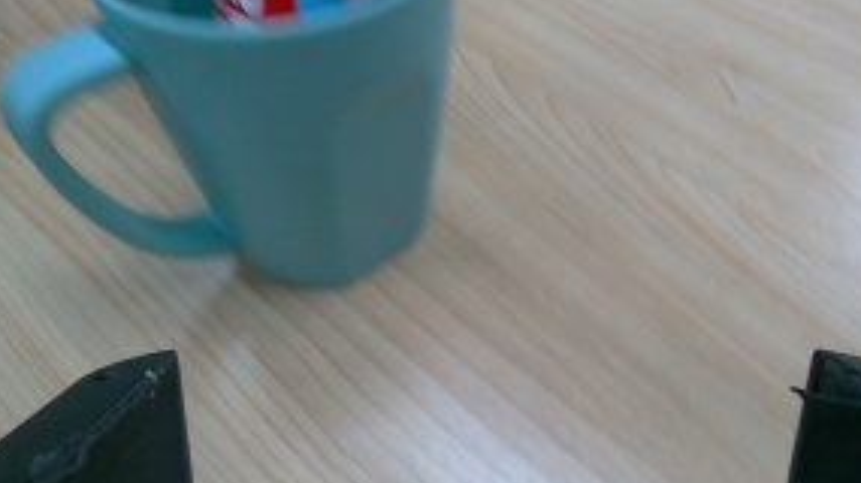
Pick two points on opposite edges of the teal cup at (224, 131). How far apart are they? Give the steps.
Real size ~ 10.4 cm
Opposite edges: (13, 131), (439, 131)
Size in pixels = 439 - 13 = 426 px
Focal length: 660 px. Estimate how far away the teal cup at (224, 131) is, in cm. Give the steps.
Depth = focal length * real size / size in pixels = 660 * 10.4 / 426 = 16.1 cm
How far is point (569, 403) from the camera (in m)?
0.198
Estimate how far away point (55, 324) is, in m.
0.213
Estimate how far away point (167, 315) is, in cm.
21.4
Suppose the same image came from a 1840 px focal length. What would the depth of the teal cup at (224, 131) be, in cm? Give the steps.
Depth = focal length * real size / size in pixels = 1840 * 10.4 / 426 = 44.9 cm
